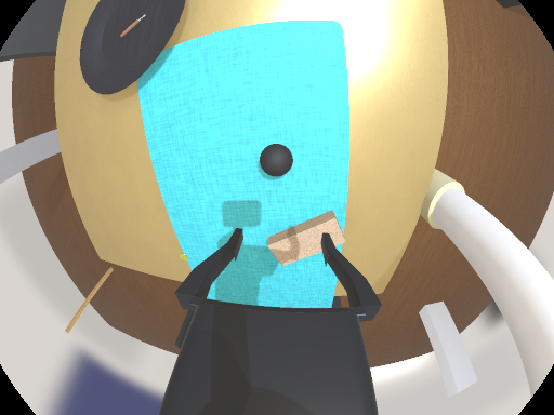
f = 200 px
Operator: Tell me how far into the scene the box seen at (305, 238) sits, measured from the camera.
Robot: Looks like 277 mm.
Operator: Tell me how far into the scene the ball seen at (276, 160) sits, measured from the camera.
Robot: Looks like 212 mm.
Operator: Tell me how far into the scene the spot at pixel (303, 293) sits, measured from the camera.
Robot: Looks like 375 mm.
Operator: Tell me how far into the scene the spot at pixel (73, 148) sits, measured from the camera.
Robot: Looks like 250 mm.
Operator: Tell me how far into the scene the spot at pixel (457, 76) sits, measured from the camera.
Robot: Looks like 701 mm.
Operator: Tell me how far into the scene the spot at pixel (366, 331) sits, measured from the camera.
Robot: Looks like 2043 mm.
